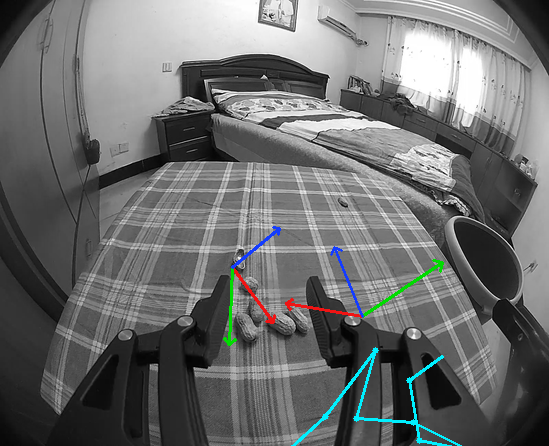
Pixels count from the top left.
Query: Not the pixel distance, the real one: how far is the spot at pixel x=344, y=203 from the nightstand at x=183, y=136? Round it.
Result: 155 centimetres
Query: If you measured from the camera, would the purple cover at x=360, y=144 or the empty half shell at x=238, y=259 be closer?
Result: The empty half shell
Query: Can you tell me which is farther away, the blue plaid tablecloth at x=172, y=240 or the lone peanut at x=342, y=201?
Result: The lone peanut
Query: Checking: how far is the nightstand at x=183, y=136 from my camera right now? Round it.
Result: 147 centimetres
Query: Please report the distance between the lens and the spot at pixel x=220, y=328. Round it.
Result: 8 centimetres
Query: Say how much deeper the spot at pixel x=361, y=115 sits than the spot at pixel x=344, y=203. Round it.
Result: 172 centimetres
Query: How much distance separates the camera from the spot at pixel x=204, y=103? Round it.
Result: 153 centimetres
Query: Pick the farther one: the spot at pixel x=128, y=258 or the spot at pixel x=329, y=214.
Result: The spot at pixel x=329, y=214
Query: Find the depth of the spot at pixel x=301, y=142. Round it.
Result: 104 centimetres
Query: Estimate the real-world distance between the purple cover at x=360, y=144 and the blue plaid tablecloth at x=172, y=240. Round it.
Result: 94 centimetres
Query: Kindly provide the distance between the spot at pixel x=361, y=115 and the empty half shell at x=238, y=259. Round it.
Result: 254 centimetres
